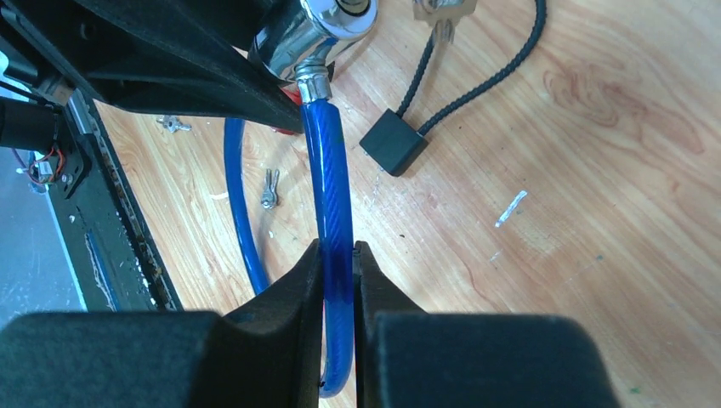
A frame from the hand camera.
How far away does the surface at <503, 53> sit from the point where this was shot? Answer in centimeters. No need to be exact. 22
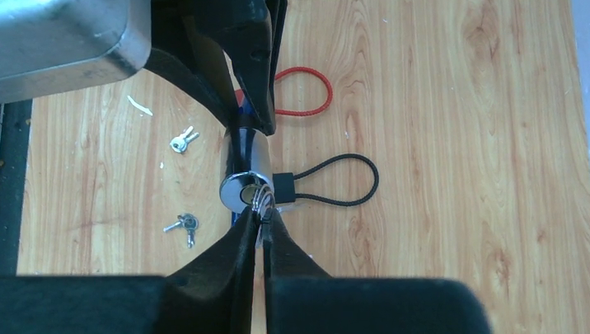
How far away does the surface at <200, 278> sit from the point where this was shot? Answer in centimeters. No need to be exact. 8
